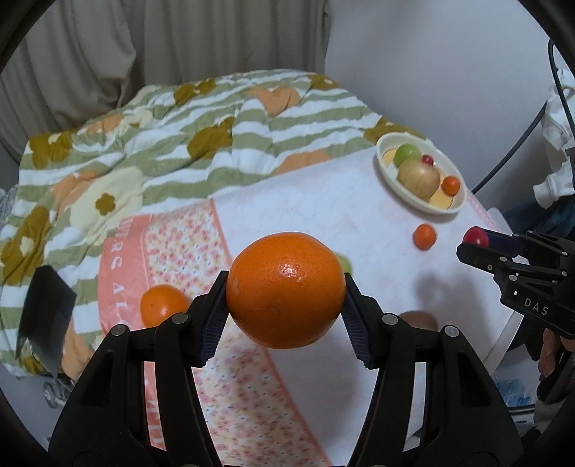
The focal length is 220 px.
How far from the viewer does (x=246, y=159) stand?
0.56m

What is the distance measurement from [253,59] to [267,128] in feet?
2.64

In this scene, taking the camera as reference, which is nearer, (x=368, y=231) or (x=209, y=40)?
(x=368, y=231)

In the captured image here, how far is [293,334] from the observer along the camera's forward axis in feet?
0.27

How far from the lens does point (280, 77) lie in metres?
0.97

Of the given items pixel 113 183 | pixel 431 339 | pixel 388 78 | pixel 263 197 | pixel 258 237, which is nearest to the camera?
pixel 431 339

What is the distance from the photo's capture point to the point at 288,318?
81 mm

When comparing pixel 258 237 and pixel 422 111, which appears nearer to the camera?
pixel 258 237

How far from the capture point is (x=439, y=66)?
1.794 feet

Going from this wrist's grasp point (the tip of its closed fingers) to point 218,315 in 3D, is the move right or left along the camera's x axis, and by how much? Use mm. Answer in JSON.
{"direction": "left", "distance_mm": 28}

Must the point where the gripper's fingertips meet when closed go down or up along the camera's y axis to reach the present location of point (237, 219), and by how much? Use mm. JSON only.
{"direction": "up", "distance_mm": 35}

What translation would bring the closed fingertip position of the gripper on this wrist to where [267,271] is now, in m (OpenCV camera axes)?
(-0.007, -0.014, -0.044)

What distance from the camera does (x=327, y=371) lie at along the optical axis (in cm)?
19.0

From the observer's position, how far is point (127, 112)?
2.358 feet

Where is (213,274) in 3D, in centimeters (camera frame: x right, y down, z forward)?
(-8.5, 6.4, 24.4)

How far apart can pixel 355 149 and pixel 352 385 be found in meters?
0.57

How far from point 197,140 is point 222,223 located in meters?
0.47

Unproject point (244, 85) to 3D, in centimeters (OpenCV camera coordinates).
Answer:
(-18.8, -60.4, 85.3)

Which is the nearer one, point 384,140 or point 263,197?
point 263,197

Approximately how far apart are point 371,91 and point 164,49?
1117 mm

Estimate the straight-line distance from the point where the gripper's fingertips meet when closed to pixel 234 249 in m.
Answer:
0.15

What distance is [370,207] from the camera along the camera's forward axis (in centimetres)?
31.3

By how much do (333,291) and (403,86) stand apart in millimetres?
1053

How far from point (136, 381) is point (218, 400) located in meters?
0.18

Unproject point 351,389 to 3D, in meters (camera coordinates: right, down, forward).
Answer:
(0.069, 0.182, 0.177)

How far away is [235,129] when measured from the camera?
62.5 centimetres

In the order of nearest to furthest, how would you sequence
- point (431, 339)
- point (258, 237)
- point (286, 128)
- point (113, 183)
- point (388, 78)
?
point (431, 339) < point (258, 237) < point (113, 183) < point (286, 128) < point (388, 78)
